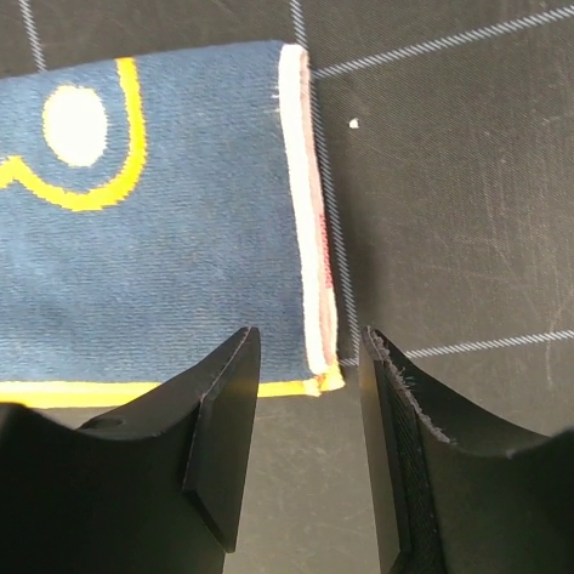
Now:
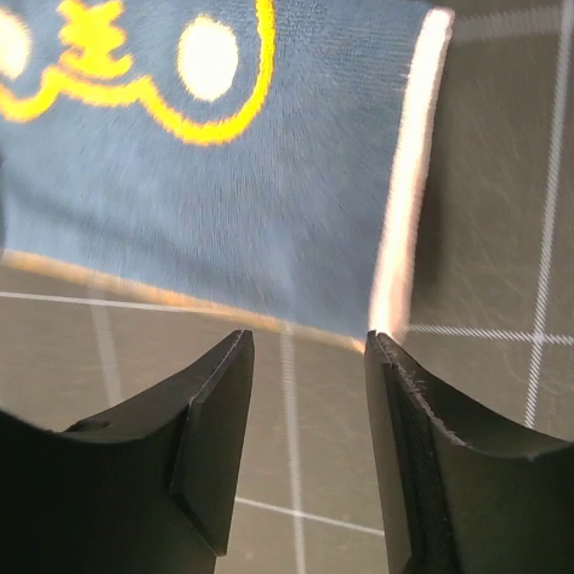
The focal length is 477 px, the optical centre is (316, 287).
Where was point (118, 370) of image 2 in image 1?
out of view
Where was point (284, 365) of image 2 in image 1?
hidden
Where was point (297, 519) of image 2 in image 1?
out of view
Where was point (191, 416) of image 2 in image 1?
on the gripper
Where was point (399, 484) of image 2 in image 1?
on the gripper
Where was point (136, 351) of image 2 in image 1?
out of view
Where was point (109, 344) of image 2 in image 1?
out of view
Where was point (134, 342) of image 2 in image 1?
out of view
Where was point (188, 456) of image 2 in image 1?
on the gripper
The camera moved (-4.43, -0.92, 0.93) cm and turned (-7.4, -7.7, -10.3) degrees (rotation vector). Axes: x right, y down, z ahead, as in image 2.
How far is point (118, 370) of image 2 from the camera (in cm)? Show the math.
In image 1: out of view, so can't triangulate
Estimated depth ~ 26.1 cm
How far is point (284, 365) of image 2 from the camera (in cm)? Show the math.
In image 1: hidden, so can't triangulate
Estimated depth ~ 22.2 cm
